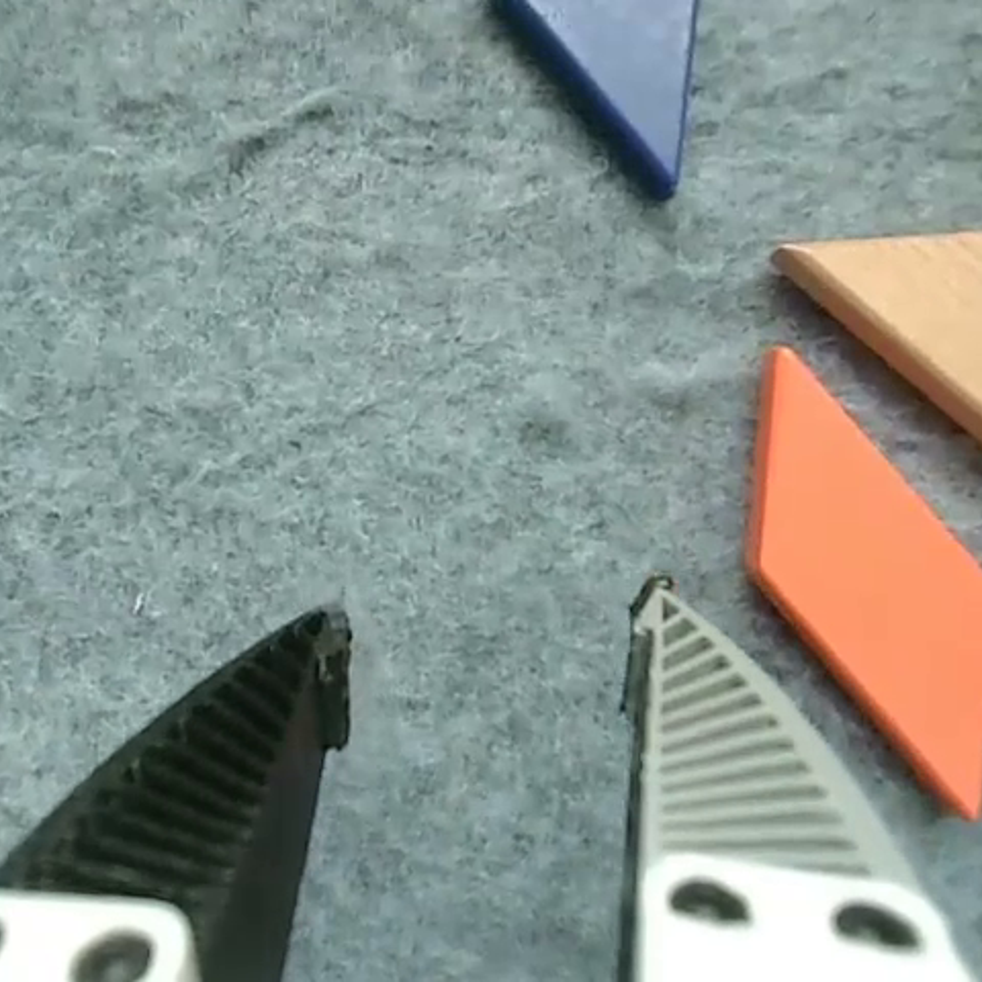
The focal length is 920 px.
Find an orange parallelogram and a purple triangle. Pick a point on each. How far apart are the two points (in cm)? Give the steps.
Orange parallelogram: pixel (870, 563), depth: about 13.6 cm
Purple triangle: pixel (616, 60), depth: about 14.2 cm
Gap in the image plane: about 8.4 cm
Depth gap = 14.2 - 13.6 = 0.6 cm
Total distance = sqrt(gap in the image plane^2 + depth gap^2) = sqrt(8.4^2 + 0.6^2) = 8.4 cm
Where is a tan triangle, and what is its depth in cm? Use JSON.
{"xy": [933, 318], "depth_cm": 13.5}
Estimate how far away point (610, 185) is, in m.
0.150
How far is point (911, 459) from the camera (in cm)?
14.4
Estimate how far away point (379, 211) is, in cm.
15.5
